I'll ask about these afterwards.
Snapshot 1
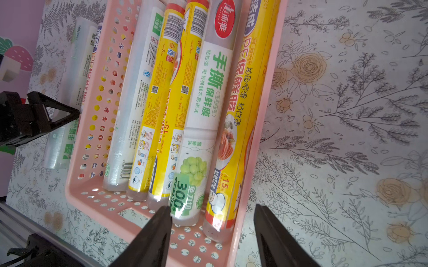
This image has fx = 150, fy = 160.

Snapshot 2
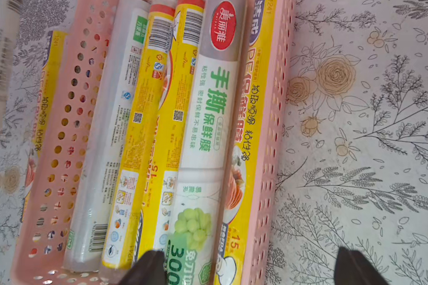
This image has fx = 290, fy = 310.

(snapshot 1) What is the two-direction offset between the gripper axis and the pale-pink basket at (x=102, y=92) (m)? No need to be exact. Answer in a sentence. Move 0.18 m to the left and 0.03 m up to align with the pale-pink basket at (x=102, y=92).
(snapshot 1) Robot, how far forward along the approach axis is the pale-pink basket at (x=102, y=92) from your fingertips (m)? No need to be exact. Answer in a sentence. I'd say 0.18 m.
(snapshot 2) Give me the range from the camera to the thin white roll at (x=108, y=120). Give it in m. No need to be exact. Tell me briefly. Roughly 0.34 m.
